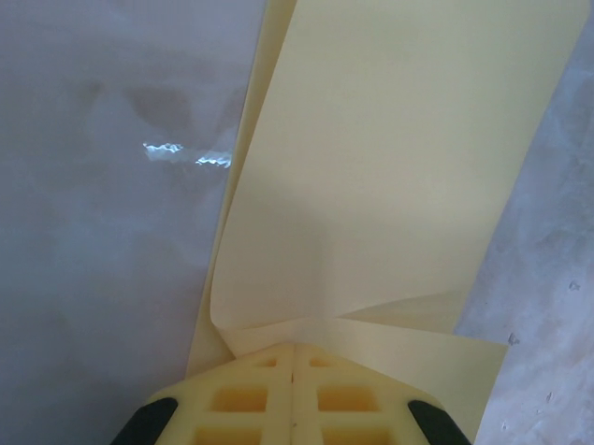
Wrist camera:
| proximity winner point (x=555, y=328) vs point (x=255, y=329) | point (x=255, y=329) |
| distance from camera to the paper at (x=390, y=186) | 96 mm |
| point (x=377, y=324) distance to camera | 106 mm |
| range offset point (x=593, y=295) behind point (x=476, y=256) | 76 mm |
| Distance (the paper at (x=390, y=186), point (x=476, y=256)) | 55 mm |
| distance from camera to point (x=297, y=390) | 66 mm |
